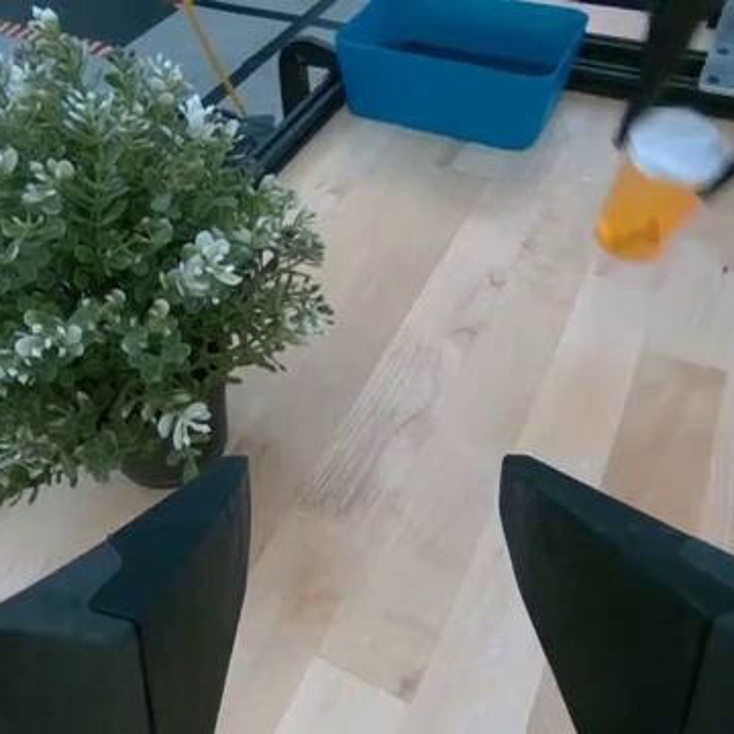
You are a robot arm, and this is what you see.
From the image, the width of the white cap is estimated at 4.4 cm.
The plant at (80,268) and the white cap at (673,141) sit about 27.3 cm from each other.
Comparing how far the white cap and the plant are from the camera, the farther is the white cap.
